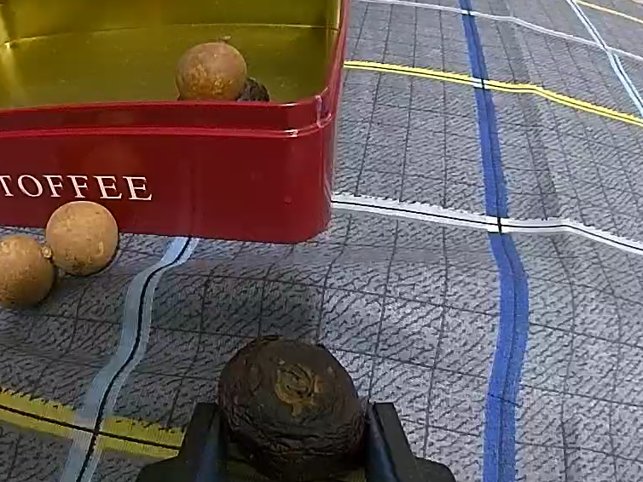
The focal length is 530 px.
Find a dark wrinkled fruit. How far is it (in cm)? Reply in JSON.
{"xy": [289, 403], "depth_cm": 11.1}
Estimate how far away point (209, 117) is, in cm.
13.9
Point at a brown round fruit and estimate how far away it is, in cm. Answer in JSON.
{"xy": [14, 272], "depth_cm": 13.9}
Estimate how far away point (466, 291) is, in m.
0.159
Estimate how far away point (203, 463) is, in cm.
9.4
